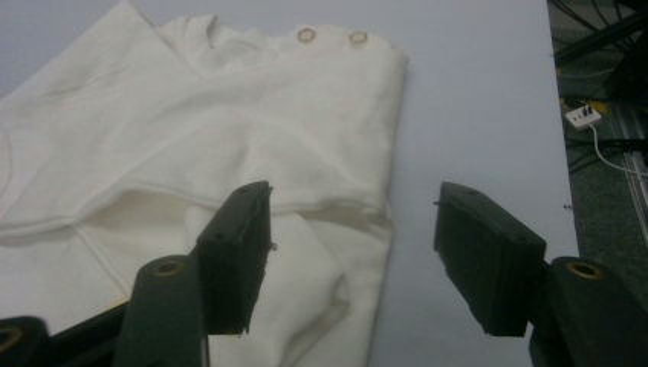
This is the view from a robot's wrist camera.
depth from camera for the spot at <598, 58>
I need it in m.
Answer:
I'd say 1.262 metres.
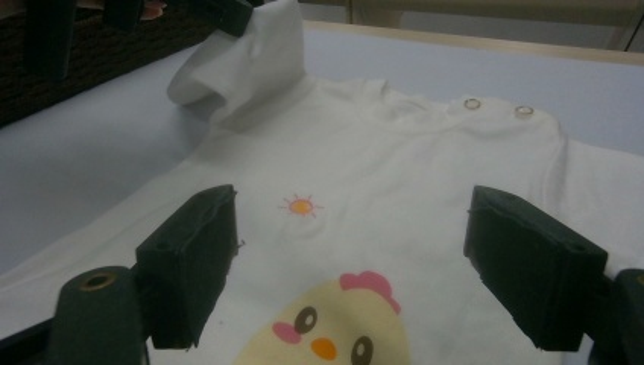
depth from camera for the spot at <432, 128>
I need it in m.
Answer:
I'd say 0.259 metres.
